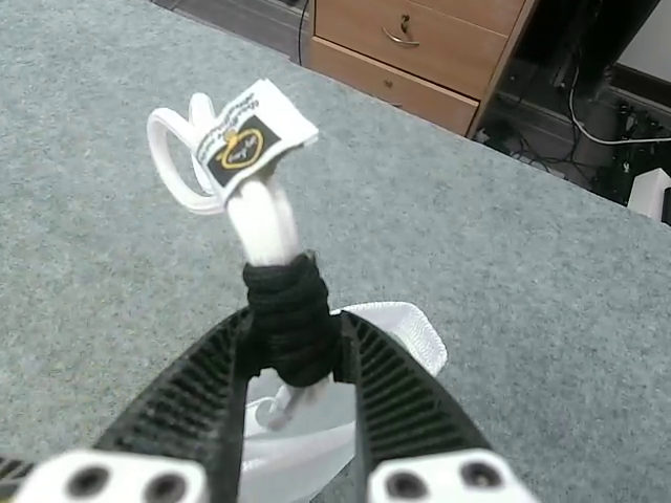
Operator: Say the depth of the paper tag at pixel 245,132.
Robot: ~0.117 m
Operator: Say the depth of the wooden drawer cabinet at pixel 420,42.
Robot: ~1.104 m
Operator: Say the depth of the point at 111,151.
Robot: ~0.456 m
Operator: Say the depth of the point at 520,118.
Robot: ~1.342 m
Operator: Say the depth of the point at 146,278.
Robot: ~0.395 m
Operator: Say the depth of the point at 184,20.
Robot: ~0.547 m
